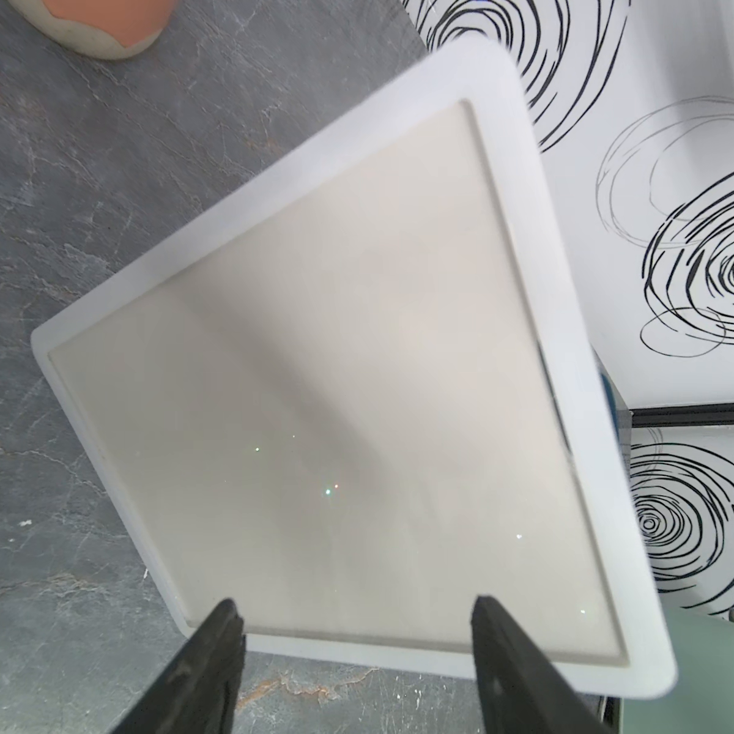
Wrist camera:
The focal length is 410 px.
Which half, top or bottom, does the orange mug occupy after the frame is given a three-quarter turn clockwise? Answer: Bottom.
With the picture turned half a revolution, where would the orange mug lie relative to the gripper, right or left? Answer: Right.
